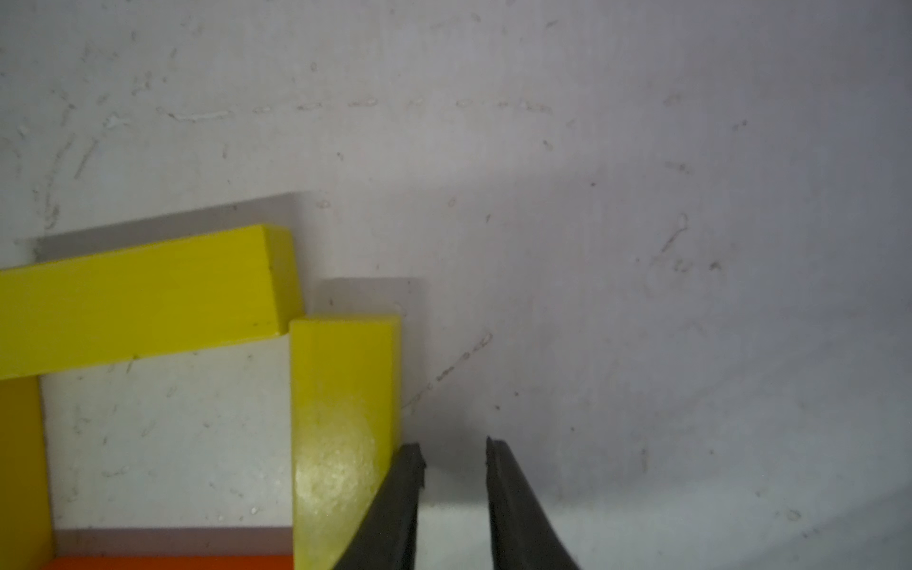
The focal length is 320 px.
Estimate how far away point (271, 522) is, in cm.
10.4
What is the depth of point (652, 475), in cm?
10.0
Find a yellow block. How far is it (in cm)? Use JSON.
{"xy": [343, 351], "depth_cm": 8.7}
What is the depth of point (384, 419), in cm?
8.8
